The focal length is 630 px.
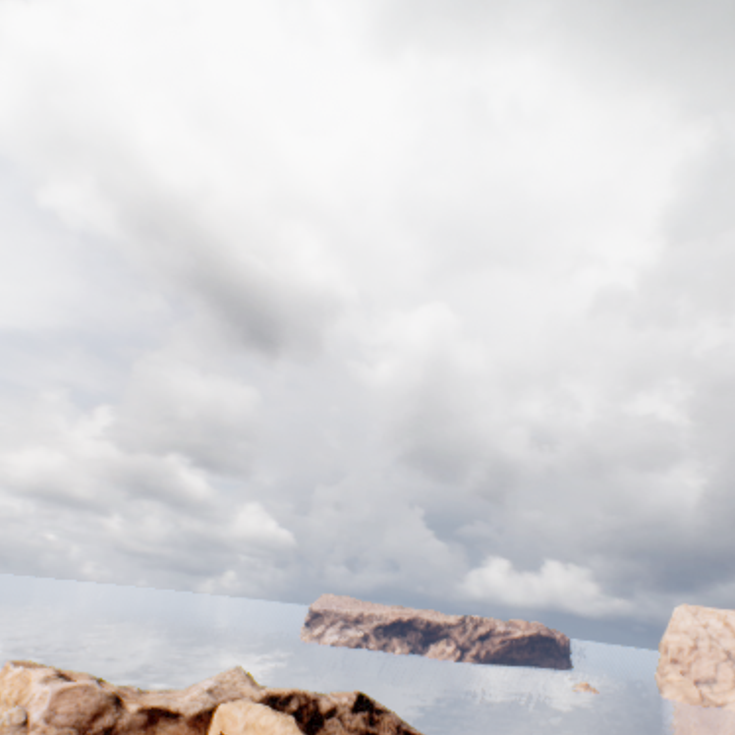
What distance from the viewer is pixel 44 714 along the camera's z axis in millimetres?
50108

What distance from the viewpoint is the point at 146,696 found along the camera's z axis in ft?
205

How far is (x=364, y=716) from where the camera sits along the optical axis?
6773 centimetres

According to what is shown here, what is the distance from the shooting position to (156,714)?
53741mm

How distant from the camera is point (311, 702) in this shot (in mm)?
64858

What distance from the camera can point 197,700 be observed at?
5858 centimetres

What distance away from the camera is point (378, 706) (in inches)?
2786

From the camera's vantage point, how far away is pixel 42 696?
170ft
